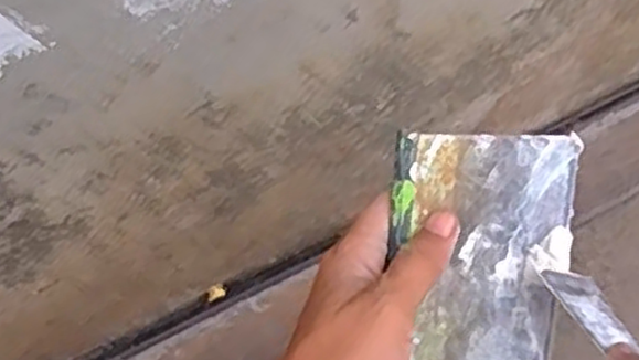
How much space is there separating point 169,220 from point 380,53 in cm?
15.5

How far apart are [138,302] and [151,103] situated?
259mm

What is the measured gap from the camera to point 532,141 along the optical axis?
353 mm

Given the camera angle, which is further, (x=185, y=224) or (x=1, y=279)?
(x=185, y=224)

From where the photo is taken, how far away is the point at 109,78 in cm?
30.5

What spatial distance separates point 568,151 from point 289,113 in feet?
0.464

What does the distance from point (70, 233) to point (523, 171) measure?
0.746 ft

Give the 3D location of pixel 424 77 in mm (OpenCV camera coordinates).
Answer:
(61, -60, 468)

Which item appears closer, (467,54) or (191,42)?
(191,42)

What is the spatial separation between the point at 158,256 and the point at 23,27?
0.266 metres

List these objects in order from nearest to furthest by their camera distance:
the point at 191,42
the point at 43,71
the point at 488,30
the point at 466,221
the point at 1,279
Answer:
the point at 43,71, the point at 191,42, the point at 466,221, the point at 1,279, the point at 488,30

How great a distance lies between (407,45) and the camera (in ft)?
1.369

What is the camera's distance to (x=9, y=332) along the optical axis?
19.08 inches

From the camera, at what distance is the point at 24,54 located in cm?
26.7

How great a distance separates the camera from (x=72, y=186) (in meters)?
0.365

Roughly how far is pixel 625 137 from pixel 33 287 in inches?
19.74

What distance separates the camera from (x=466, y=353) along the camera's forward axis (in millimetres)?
365

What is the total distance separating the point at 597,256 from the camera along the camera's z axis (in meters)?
0.725

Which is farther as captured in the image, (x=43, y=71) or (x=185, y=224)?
(x=185, y=224)

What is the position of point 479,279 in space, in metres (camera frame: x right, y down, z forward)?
(0.071, 0.044, 0.358)

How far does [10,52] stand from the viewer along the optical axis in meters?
0.263

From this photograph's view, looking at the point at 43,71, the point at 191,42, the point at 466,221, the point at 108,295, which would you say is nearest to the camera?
the point at 43,71

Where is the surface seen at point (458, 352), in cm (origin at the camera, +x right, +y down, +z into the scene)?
(6.3, 7.8, 36.3)
